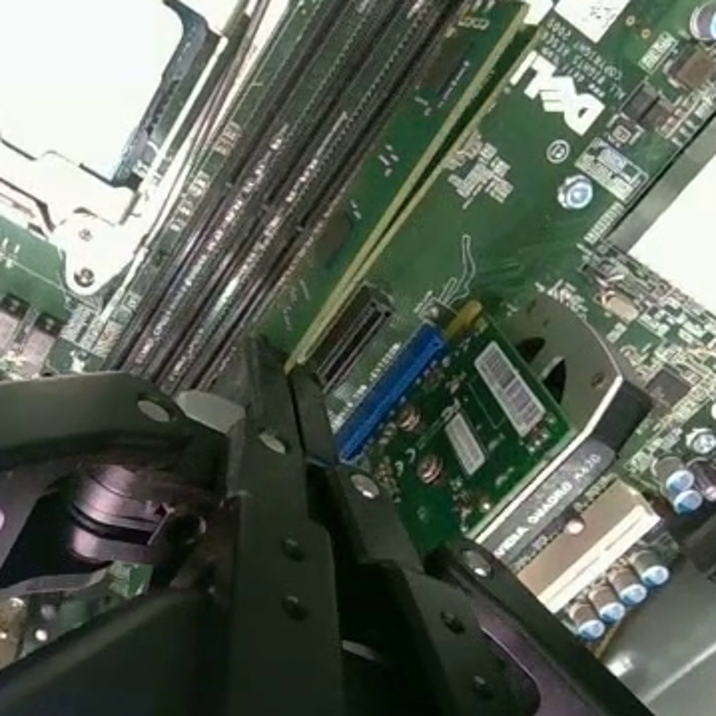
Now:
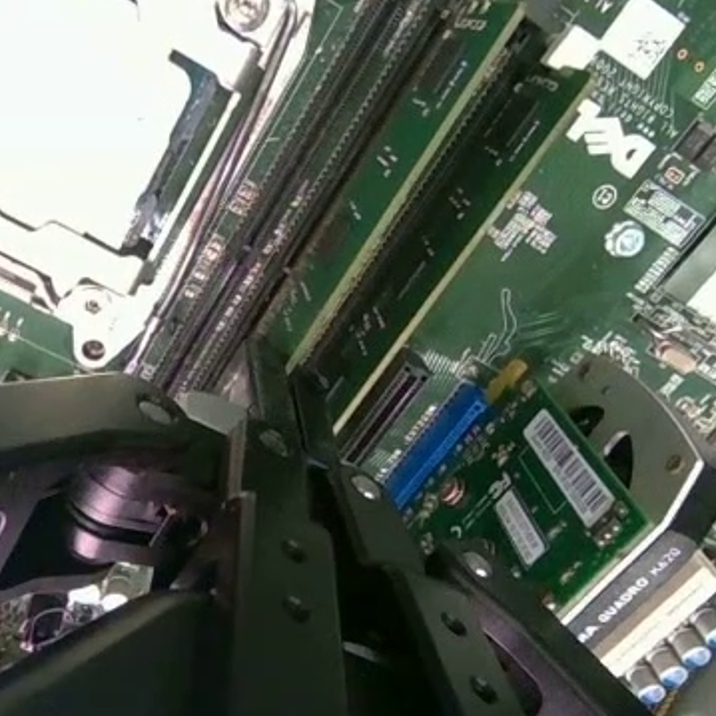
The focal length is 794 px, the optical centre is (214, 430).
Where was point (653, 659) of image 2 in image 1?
[594, 596]
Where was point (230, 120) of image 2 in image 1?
[217, 64]
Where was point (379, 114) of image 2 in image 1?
[353, 64]
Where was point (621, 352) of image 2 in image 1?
[570, 299]
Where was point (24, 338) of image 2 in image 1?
[21, 263]
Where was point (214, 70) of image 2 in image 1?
[204, 15]
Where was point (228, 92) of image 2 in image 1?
[216, 37]
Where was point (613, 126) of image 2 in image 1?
[567, 85]
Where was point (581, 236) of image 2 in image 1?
[536, 188]
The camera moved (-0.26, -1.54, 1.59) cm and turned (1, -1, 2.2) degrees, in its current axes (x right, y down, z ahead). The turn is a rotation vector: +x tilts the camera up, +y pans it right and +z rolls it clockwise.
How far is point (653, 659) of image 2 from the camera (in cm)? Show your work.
In image 1: (594, 596)
Lens distortion: small
Corrected for the turn = (594, 596) rotated by (-1, 1, -2.2) degrees = (619, 597)
Shift in y = 597 - 659 = -62 px
Pixels from centre = 597 - 430 = 167 px
Depth = (focal length * move down - pixels from centre * move ahead) / shift = (794 * (-1.54) - 167 * 1.59) / (-62) = (-1222.76 - 265.53) / (-62) = -1488.29 / (-62) = 24.0 cm
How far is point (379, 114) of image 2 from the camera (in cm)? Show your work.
In image 1: (353, 64)
Lens distortion: small
Corrected for the turn = (353, 64) rotated by (-1, 1, -2.2) degrees = (352, 74)
Shift in y = 74 - 114 = -40 px
Pixels from centre = 74 - 430 = -356 px
Depth = (focal length * move down - pixels from centre * move ahead) / shift = (794 * (-1.54) - (-356) * 1.59) / (-40) = (-1222.76 - (-566.04)) / (-40) = -656.72 / (-40) = 16.4 cm
